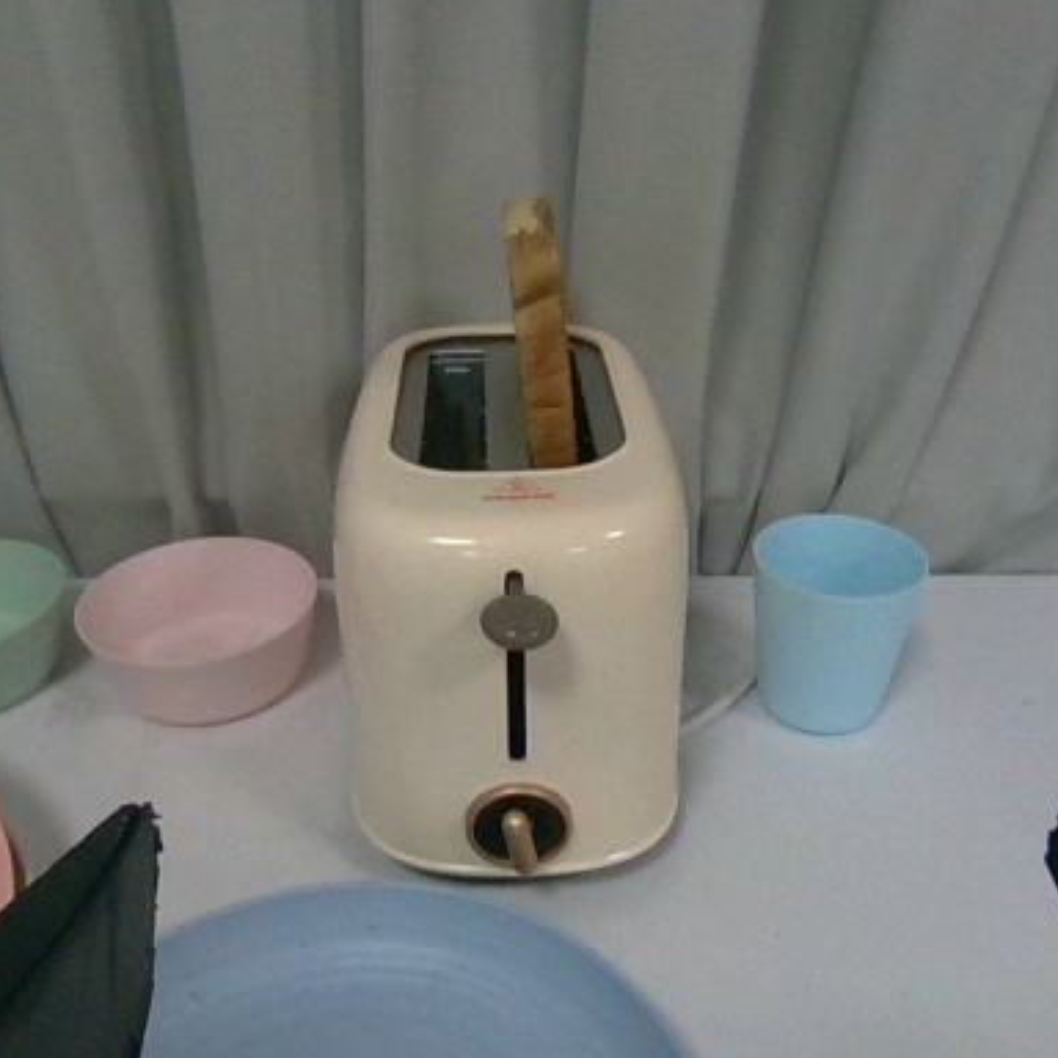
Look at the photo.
Would you mind estimating how wide the blue cup at 822,681 is, in inches? 2.6
Give an estimate of the distance between the blue plate at 370,1045 and the blue cup at 822,681. I need it in inches. 9.8
Actual length of the blue cup at 822,681, please. I need it in inches. 3.9
